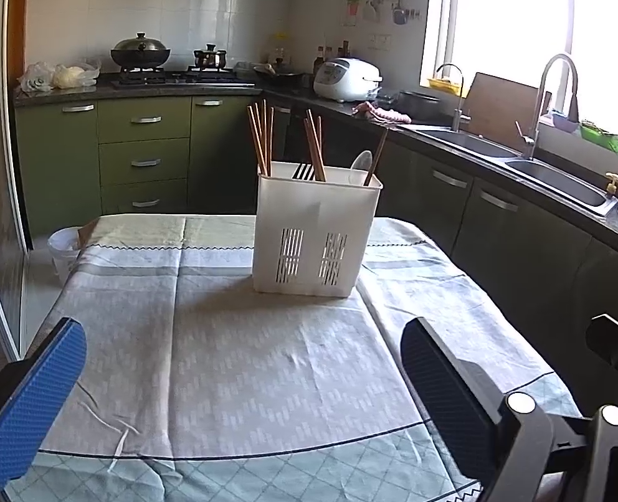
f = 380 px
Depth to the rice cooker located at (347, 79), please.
1665 millimeters
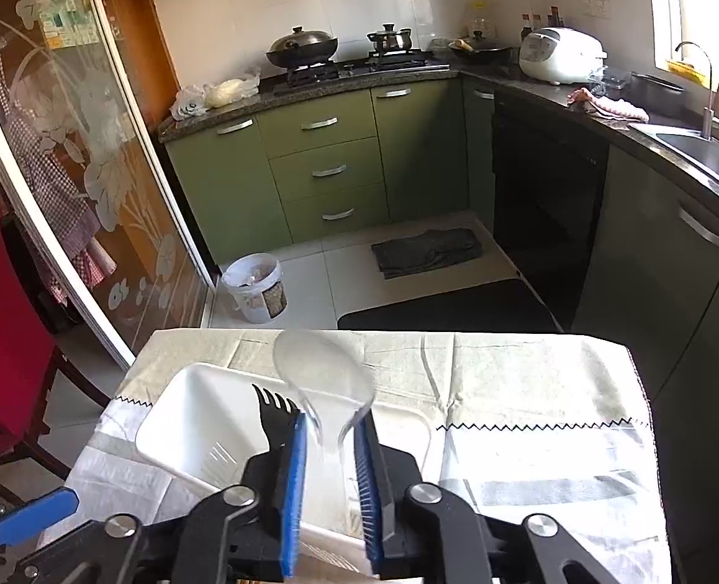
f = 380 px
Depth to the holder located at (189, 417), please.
198 millimeters
